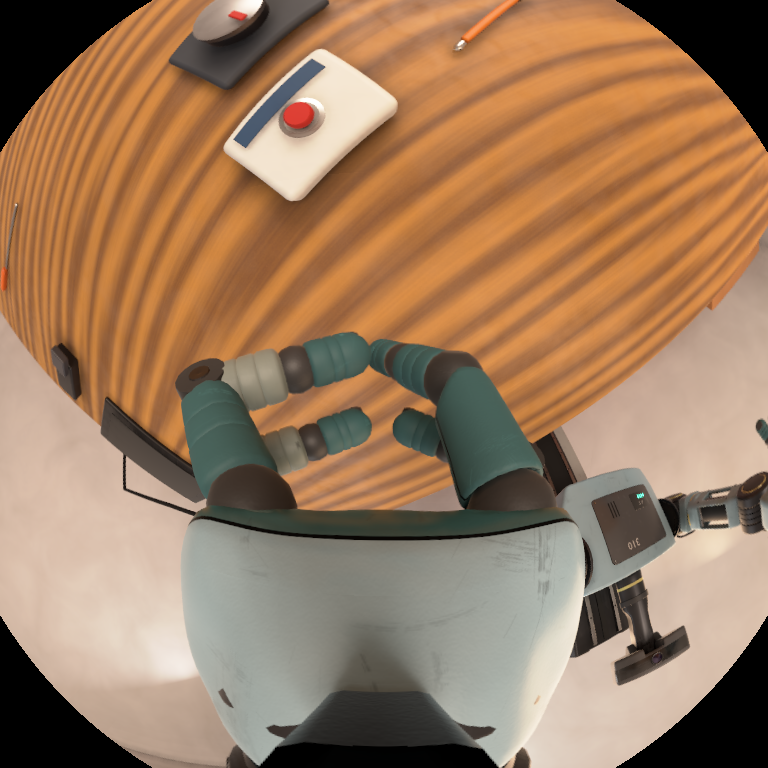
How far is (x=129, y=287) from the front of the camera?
0.220 m

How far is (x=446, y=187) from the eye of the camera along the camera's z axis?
18.5 cm

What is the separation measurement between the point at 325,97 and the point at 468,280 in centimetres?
20.9

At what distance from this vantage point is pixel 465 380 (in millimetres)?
67

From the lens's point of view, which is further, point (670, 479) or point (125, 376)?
point (670, 479)

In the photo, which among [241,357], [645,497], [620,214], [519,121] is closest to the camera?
[241,357]

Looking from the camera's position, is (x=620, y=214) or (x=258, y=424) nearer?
(x=620, y=214)

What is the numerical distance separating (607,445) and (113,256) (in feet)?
5.764

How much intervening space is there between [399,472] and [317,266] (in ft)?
1.152

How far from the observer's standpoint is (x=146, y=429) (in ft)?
1.303

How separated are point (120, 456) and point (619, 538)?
2336 millimetres

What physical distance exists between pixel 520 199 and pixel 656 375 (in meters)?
1.550

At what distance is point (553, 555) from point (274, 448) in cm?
9.4

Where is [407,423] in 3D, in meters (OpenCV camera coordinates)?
(0.010, 0.016, 0.109)

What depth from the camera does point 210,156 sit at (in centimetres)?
14.9

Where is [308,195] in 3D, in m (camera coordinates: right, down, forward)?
(-0.066, -0.164, 0.189)

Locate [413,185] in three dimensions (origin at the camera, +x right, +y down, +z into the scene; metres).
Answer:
(0.025, -0.168, 0.185)

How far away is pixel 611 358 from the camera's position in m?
0.294

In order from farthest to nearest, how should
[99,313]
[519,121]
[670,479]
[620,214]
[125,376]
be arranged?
[670,479]
[125,376]
[99,313]
[620,214]
[519,121]

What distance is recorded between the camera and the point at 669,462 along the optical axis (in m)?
0.697

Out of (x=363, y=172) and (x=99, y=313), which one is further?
(x=99, y=313)

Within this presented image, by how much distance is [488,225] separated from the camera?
20.5cm

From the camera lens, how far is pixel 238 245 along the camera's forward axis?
21.2 centimetres
